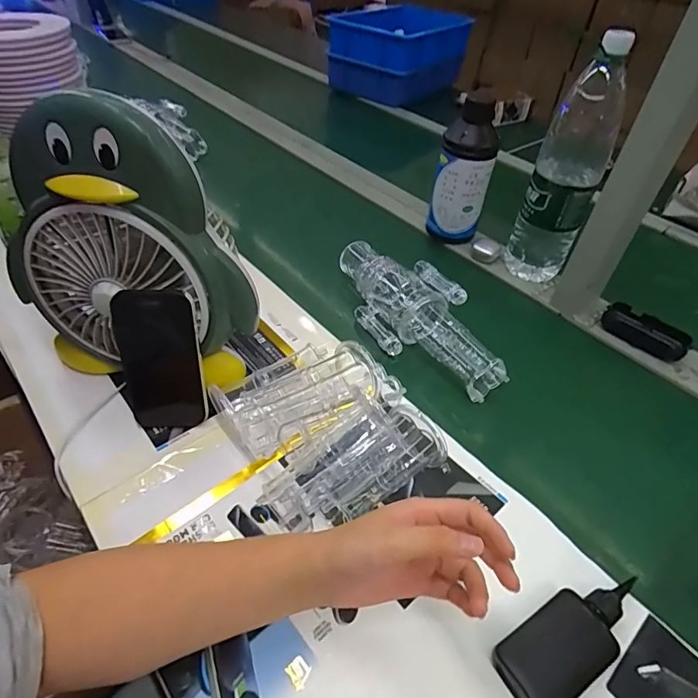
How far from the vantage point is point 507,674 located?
347 mm

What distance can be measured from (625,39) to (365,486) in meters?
0.566

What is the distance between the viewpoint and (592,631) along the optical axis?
0.366 meters

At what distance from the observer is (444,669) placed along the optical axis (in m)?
0.356

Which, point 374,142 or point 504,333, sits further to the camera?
point 374,142

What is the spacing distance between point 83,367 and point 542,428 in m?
0.671

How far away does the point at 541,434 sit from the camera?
2.452ft

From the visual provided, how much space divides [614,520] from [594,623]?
13.54 inches

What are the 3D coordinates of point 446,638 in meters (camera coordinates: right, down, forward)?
(0.078, 0.233, 0.367)

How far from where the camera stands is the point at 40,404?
19.79 inches

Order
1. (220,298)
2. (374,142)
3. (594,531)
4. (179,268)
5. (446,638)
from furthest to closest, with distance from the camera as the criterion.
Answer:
(374,142) → (594,531) → (220,298) → (179,268) → (446,638)

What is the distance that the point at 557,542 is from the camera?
425mm

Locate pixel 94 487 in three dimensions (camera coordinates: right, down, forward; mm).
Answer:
(-247, 135, 444)

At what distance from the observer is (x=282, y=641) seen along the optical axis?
1.192 ft

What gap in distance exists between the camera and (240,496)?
0.443 meters

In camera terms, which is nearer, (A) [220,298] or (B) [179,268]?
(B) [179,268]

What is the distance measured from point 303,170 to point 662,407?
0.878 meters

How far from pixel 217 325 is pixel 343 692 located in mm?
351

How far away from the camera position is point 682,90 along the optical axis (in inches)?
18.13

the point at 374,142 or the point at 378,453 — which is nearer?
the point at 378,453

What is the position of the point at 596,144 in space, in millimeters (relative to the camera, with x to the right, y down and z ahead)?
(325, -269, 599)

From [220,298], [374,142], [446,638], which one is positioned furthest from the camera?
[374,142]

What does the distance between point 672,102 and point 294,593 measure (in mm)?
584
